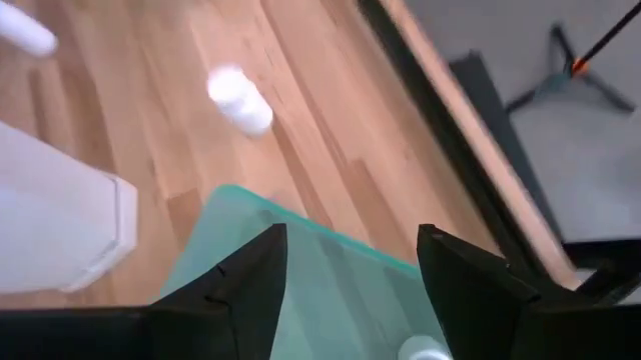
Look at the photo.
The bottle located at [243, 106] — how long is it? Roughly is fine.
8 cm.
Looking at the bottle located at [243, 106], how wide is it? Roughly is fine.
4 cm.
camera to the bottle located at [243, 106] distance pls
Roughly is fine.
28 cm.
